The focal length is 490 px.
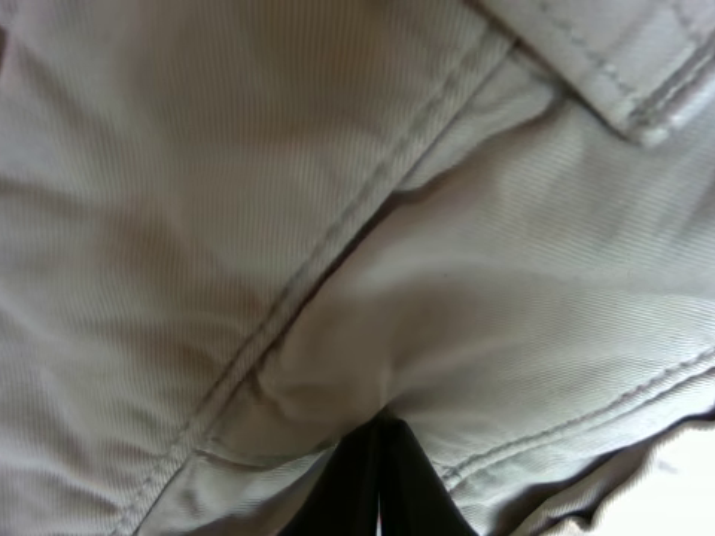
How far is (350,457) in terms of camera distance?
2.92 inches

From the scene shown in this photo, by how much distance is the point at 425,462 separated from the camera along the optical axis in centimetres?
7.3

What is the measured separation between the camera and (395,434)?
8.3 cm

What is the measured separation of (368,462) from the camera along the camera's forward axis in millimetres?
73

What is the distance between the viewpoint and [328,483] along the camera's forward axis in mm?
66

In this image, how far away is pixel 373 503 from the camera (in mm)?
71
